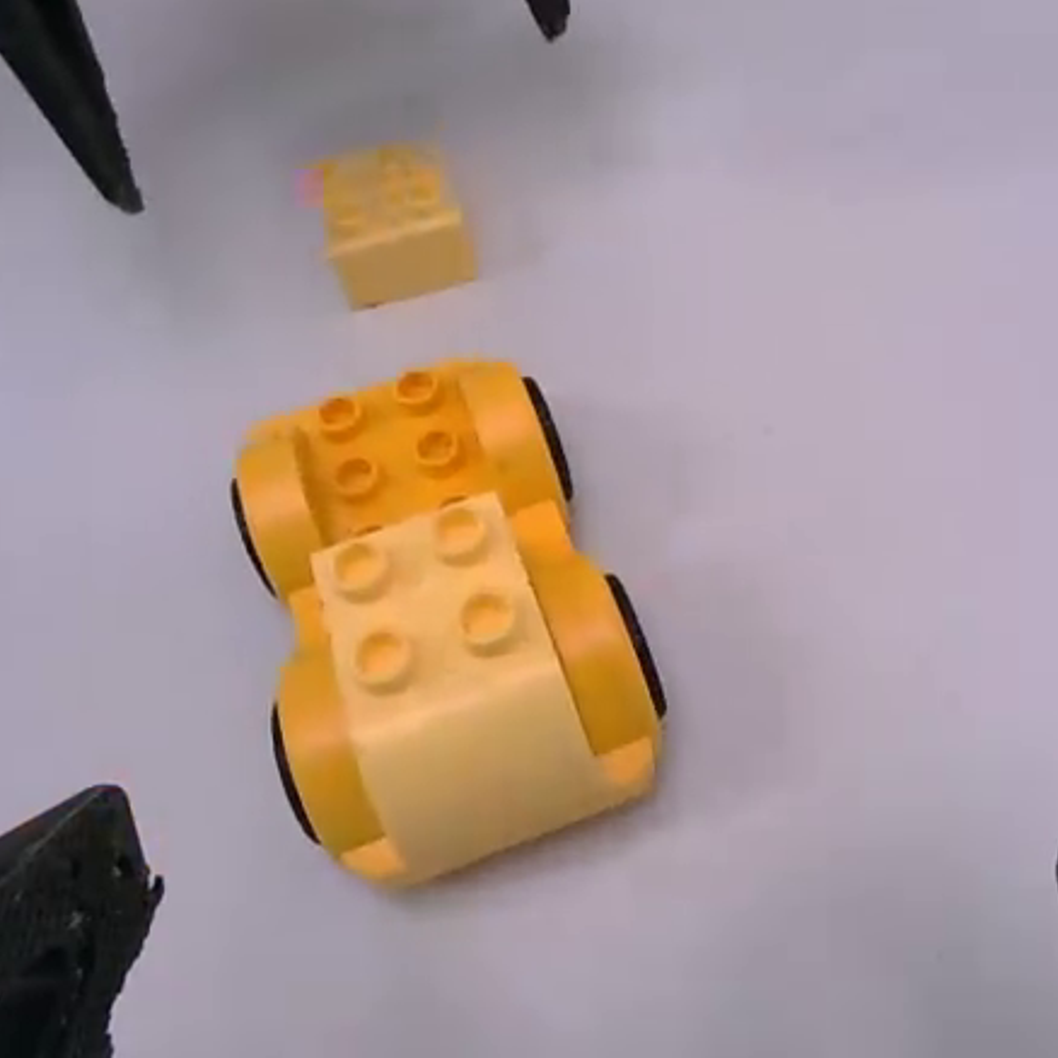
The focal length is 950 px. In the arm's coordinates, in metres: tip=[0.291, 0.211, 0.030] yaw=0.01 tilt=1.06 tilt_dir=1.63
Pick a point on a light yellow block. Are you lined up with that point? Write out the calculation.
Light yellow block: pixel (474, 757)
Where the gripper would land, going straight down: (638, 949)
Offset right in the image: about -0.021 m
Offset up in the image: about 0.020 m
Image right, in the arm's axes = (cos(yaw), sin(yaw)) = (cos(0.01), sin(0.01)) = (1.000, 0.010)
Image up, in the arm's axes = (-sin(yaw), cos(yaw)) = (-0.010, 1.000)
Move = offset right * image right + offset up * image up = -0.021 * (1.000, 0.010) + 0.020 * (-0.010, 1.000) = (-0.021, 0.020) m
Goal = tip + move = (0.291, 0.211) + (-0.021, 0.020) = (0.270, 0.231) m
Distance to move = sqrt((-0.021)^2 + 0.020^2) = 0.029 m
Lined up (within 0.02 m)? 0.029 >= 0.02, so no
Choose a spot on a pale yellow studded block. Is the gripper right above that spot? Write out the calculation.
Pale yellow studded block: pixel (397, 242)
Where the gripper would land, going straight down: (638, 949)
Offset right in the image: about -0.052 m
Offset up in the image: about 0.148 m
Image right, in the arm's axes = (cos(yaw), sin(yaw)) = (cos(0.01), sin(0.01)) = (1.000, 0.010)
Image up, in the arm's axes = (-sin(yaw), cos(yaw)) = (-0.010, 1.000)
Move = offset right * image right + offset up * image up = -0.052 * (1.000, 0.010) + 0.148 * (-0.010, 1.000) = (-0.053, 0.147) m
Goal = tip + move = (0.291, 0.211) + (-0.053, 0.147) = (0.238, 0.358) m
Distance to move = sqrt((-0.053)^2 + 0.147^2) = 0.156 m
Lined up (within 0.02 m)? 0.156 >= 0.02, so no
